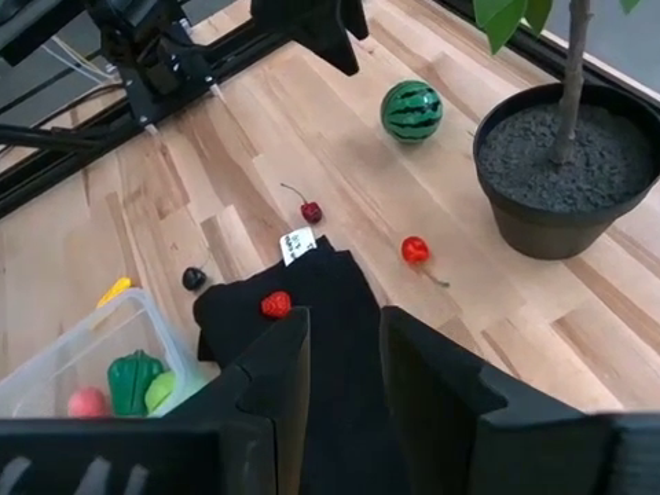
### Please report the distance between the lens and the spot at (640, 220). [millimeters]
about 378 millimeters

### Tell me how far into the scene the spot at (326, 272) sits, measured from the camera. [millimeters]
about 422 millimeters

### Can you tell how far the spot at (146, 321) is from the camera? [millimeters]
about 416 millimeters

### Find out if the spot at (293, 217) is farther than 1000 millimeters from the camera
no

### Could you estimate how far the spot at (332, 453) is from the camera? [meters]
about 0.340 meters

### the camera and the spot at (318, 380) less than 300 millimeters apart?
no

